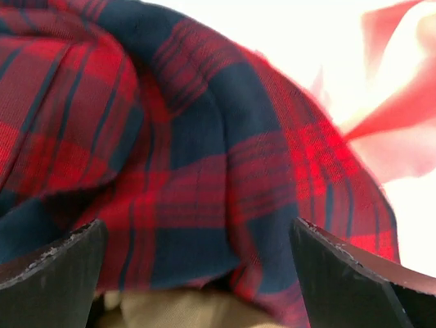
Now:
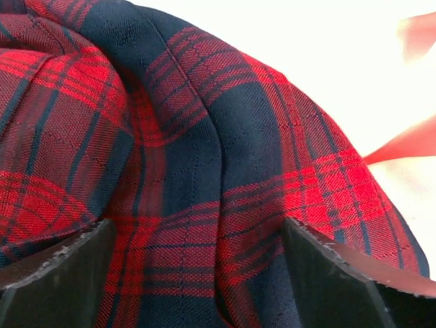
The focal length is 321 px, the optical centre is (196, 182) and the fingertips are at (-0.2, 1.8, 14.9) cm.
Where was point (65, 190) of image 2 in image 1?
[89, 152]
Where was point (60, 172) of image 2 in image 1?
[86, 138]
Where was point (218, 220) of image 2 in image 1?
[225, 173]
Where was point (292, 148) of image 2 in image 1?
[281, 116]
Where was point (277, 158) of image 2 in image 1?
[269, 124]
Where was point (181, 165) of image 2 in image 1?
[187, 128]
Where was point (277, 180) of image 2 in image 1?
[271, 142]
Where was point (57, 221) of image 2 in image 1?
[84, 177]
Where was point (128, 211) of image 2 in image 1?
[144, 168]
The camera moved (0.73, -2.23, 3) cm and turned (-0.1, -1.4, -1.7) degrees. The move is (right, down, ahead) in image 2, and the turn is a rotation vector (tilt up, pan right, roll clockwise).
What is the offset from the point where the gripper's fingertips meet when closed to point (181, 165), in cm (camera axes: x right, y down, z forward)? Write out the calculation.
In image 1: (187, 128)
Lens distortion: small
Without the rotation = (187, 128) rotated by (0.1, 1.4, 1.7) degrees = (196, 127)
Shift in y = 127 - 165 = -38 px
Pixels from centre = 127 - 182 = -55 px
Depth = (focal length * move down - pixels from centre * move ahead) / shift = (321 * (-2.23) - (-55) * 3) / (-38) = (-715.83 - (-165)) / (-38) = -550.83 / (-38) = 14.5 cm
Right of the camera = (x - centre x) * depth / focal length = (181 - 196) * 14.5 / 321 = -0.7 cm
Down from the camera = (y - centre y) * depth / focal length = (165 - 182) * 14.5 / 321 = -0.8 cm
Offset = (right, down, depth) - fingertips = (-0.7, -0.8, 14.5) - (-0.2, 1.8, 14.9) = (-0.5, -2.6, -0.4) cm
Would the fingertips close on that exact spot? no
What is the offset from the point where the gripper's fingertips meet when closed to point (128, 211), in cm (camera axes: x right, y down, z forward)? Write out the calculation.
In image 1: (144, 168)
Lens distortion: small
Without the rotation = (144, 168) rotated by (0.1, 1.4, 1.7) degrees = (152, 166)
Shift in y = 166 - 211 = -45 px
Pixels from centre = 166 - 182 = -16 px
Depth = (focal length * move down - pixels from centre * move ahead) / shift = (321 * (-2.23) - (-16) * 3) / (-45) = (-715.83 - (-48)) / (-45) = -667.83 / (-45) = 14.8 cm
Right of the camera = (x - centre x) * depth / focal length = (128 - 196) * 14.8 / 321 = -3.1 cm
Down from the camera = (y - centre y) * depth / focal length = (211 - 182) * 14.8 / 321 = 1.3 cm
Offset = (right, down, depth) - fingertips = (-3.1, 1.3, 14.8) - (-0.2, 1.8, 14.9) = (-2.9, -0.5, -0.1) cm
Would the fingertips close on that exact spot? maybe
